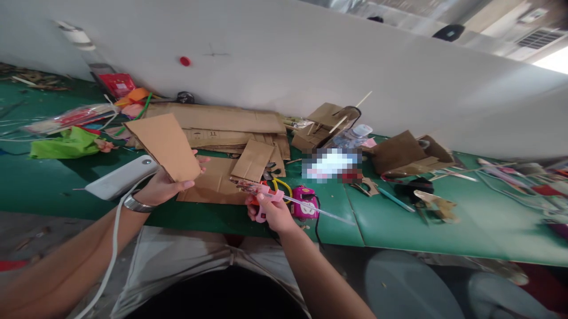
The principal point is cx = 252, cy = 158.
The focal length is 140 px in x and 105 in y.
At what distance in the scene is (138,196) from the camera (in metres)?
0.269

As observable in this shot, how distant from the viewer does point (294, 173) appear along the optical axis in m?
0.462

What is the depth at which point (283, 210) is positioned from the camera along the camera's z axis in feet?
0.971

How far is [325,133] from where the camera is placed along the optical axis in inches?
17.87

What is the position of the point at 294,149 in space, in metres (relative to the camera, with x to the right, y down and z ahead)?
(0.159, -0.047, 0.526)

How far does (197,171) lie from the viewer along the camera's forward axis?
1.062 feet

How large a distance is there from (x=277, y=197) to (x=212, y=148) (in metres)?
0.288

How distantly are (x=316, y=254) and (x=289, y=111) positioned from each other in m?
0.653

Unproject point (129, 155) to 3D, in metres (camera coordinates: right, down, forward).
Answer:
(-0.350, -0.013, 0.398)

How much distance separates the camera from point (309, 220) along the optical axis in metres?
0.360

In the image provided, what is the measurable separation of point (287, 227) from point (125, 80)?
0.799m

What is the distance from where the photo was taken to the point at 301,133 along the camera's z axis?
46.4cm

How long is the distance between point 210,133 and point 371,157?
25.37 inches

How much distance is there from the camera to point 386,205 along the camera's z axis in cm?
44.5

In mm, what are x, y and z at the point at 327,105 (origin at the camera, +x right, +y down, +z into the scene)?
(208, -196, 383)

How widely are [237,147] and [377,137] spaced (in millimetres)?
747

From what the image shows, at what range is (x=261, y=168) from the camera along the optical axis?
16.75 inches

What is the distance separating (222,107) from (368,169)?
2.214 feet
